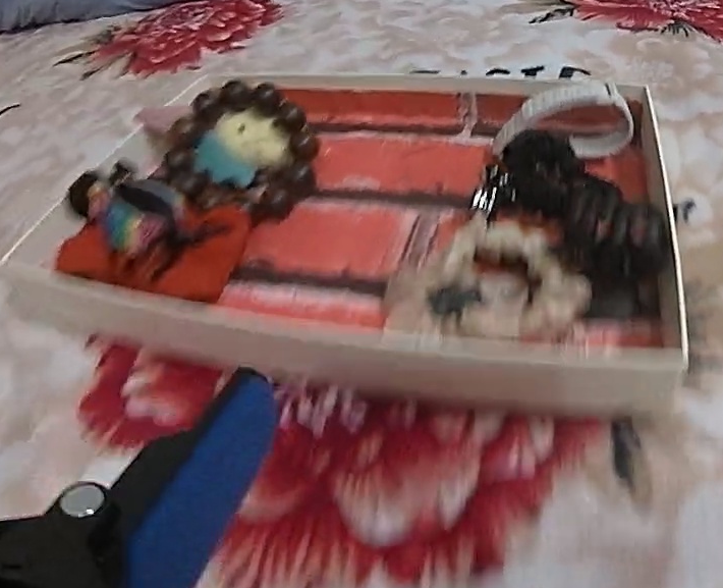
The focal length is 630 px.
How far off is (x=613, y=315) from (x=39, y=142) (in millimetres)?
491

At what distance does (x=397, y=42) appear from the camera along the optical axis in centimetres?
53.8

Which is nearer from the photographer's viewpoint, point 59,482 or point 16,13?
point 59,482

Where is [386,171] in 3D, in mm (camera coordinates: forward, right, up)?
(374, 14, 73)

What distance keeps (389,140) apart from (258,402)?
312 mm

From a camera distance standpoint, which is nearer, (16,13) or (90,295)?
(90,295)

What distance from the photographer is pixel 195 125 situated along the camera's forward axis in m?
0.365

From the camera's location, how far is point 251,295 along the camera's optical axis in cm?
30.6

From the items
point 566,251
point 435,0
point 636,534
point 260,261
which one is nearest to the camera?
point 636,534

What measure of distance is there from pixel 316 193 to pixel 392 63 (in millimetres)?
193

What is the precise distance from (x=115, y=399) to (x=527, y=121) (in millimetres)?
263

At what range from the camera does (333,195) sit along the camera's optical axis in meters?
0.362

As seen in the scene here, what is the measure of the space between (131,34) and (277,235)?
55.3cm

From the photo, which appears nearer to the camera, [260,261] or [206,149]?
[260,261]

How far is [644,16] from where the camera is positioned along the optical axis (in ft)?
1.728

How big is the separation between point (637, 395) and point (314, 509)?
12.3 cm

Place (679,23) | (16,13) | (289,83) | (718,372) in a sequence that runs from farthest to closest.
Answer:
(16,13), (679,23), (289,83), (718,372)

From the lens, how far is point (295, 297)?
0.300 meters

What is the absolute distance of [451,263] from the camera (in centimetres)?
26.3

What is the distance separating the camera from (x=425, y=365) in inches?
8.88

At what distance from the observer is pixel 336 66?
20.22 inches

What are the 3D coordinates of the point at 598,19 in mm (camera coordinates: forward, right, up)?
(532, 222, 264)

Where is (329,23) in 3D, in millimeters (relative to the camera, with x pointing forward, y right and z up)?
(615, -43, 277)
